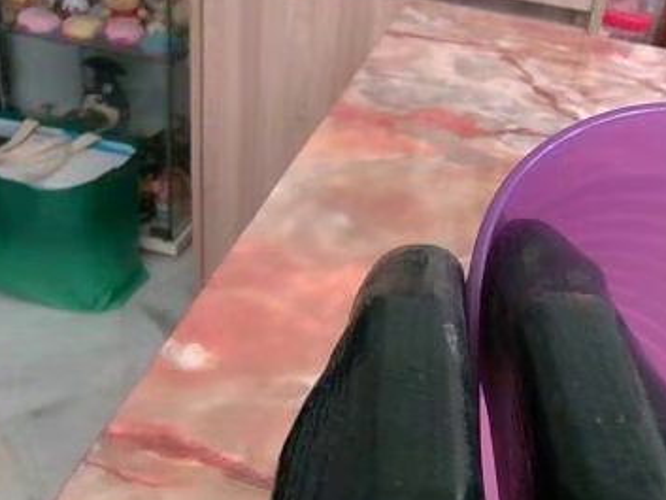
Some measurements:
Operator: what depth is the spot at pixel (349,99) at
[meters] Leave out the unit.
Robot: 0.603
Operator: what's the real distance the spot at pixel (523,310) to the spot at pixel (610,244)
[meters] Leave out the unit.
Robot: 0.064
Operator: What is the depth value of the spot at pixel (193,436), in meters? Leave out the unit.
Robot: 0.293
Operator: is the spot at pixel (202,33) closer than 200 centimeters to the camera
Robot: Yes
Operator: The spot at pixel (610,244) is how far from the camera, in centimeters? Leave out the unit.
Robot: 12.9
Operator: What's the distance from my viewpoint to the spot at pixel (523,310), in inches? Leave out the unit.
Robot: 2.9
